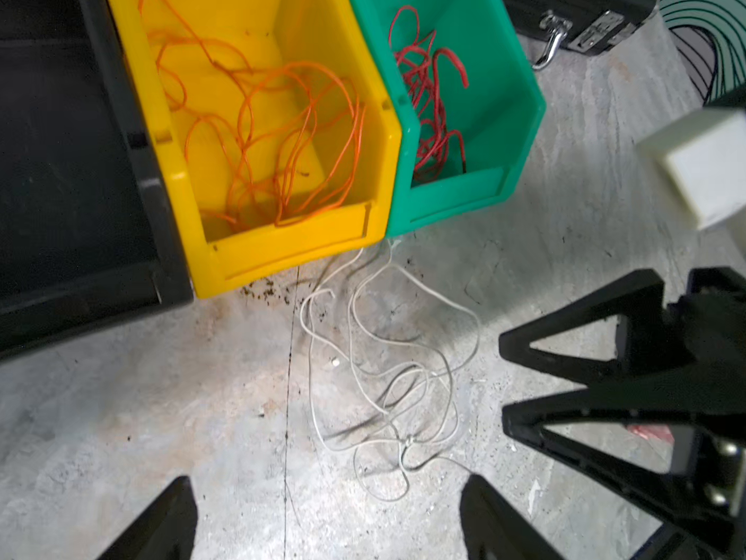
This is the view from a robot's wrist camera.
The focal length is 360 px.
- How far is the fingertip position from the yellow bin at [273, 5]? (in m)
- 0.275 m.
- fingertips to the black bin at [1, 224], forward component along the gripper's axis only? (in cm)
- 12.0 cm.
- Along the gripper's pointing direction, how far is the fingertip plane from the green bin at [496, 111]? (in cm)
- 22.5 cm.
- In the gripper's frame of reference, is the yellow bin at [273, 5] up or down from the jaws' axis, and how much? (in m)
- 0.138 m up.
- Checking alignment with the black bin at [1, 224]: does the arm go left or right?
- Left.
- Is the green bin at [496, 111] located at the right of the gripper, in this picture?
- Yep.
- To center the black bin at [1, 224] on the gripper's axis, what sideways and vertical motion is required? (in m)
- 0.168 m left, then 0.031 m up.
